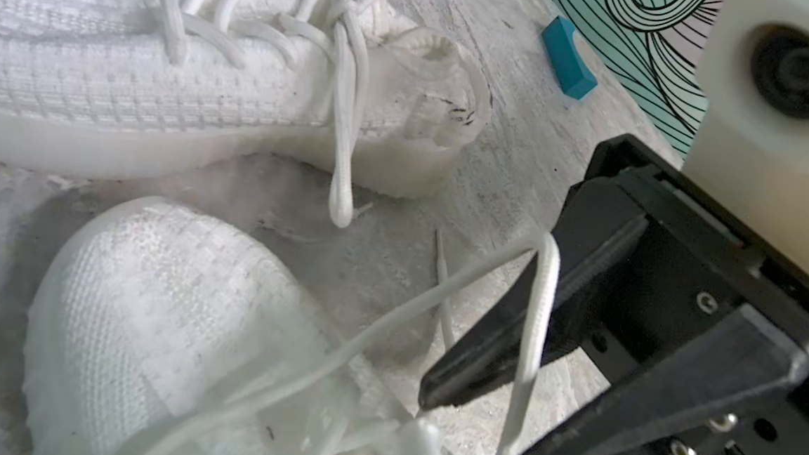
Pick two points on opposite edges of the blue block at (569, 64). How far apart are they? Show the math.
True span ≈ 8.3 cm
Opposite edges: (551, 20), (583, 97)
Span in the image = √((583 − 551)² + (97 − 20)²) = 83 px
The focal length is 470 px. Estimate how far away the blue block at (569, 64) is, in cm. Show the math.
Distance = focal length × true span ÷ span in the image = 470 × 8.3 ÷ 83 = 47.0 cm
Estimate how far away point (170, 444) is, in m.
0.13
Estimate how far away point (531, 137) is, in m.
0.39
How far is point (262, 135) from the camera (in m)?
0.19
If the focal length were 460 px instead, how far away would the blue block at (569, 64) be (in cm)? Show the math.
Distance = focal length × true span ÷ span in the image = 460 × 8.3 ÷ 83 = 46.0 cm
